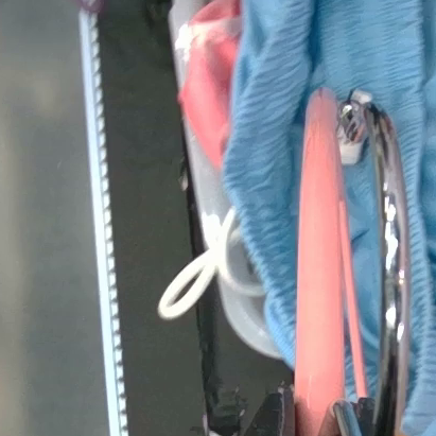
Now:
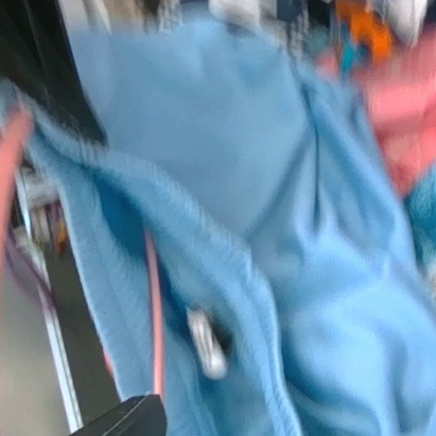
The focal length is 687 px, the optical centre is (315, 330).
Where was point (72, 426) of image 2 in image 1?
[93, 153]
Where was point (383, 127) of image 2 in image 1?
out of view
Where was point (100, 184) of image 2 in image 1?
out of view
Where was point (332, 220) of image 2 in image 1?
out of view
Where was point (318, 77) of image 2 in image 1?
out of view
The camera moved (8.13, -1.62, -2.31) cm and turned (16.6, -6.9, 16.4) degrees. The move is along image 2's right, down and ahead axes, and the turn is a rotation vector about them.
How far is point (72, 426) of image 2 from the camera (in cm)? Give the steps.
Same point in image 1: (93, 153)
Lens distortion: small
Corrected for the turn = (93, 153) rotated by (-16.6, 6.9, -16.4) degrees = (173, 410)
Disparity in x = 173 - 72 = 101 px
Pixels from centre = 173 - 315 = -142 px
Depth = (focal length · move right - pixels from centre · move ahead) / disparity = (687 · 8.13 - (-142) · (-2.31)) / 101 = (5585.31 - 328.02) / 101 = 5257.29 / 101 = 52.1 cm
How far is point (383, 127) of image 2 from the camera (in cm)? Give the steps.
Same point in image 1: out of view, so can't triangulate
Depth ≈ 42.2 cm
